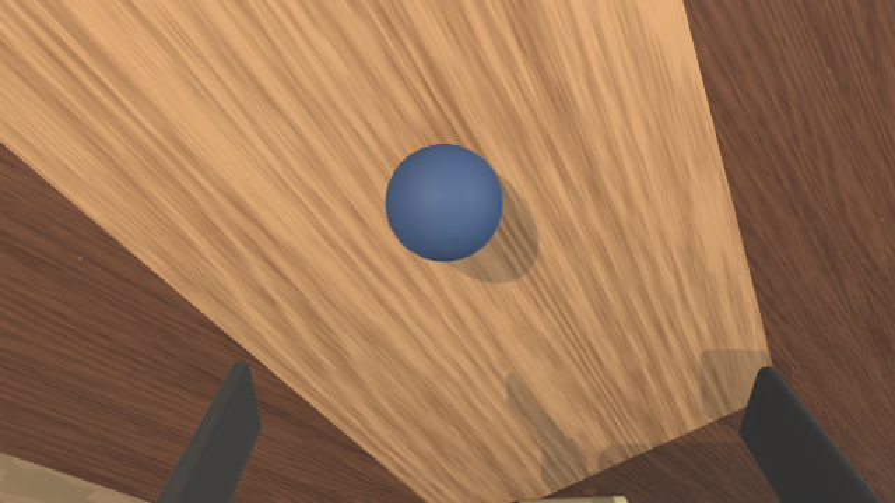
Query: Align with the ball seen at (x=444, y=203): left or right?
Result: Left
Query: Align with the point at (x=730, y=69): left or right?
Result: Right
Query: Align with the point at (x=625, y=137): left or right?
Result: Right
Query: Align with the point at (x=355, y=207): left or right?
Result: Left
